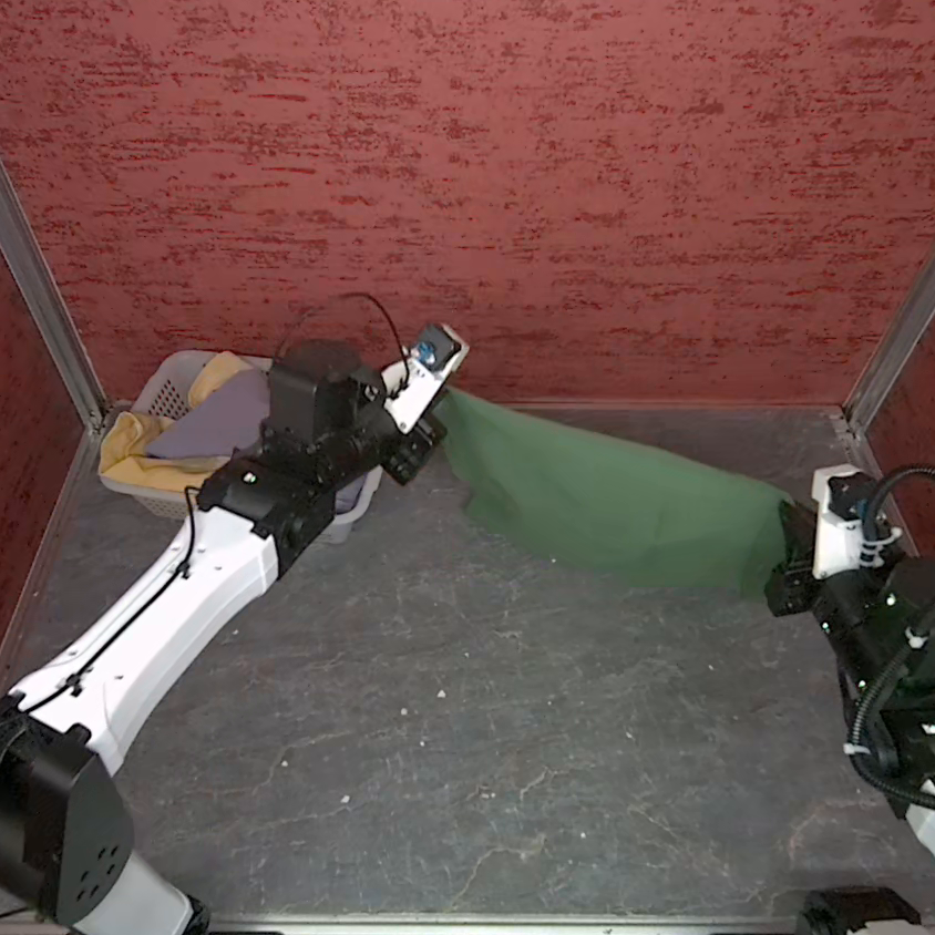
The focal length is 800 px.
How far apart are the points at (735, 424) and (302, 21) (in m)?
0.82
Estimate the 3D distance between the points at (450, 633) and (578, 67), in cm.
66.8
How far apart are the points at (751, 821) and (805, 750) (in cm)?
11.2
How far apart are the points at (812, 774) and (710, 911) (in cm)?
19.7
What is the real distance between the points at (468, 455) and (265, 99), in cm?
46.8
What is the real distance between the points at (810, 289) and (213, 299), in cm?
83.4
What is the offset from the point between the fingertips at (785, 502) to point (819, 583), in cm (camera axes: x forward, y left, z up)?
-8.9, 1.0, -6.6
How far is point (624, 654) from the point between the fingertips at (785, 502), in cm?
30.9
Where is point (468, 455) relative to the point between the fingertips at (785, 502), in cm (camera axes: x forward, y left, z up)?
10.1, 30.0, 4.8
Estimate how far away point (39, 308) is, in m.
1.11
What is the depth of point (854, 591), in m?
0.66
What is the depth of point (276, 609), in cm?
102.0
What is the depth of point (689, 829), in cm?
85.2
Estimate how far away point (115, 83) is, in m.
0.90
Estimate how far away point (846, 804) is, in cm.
86.8
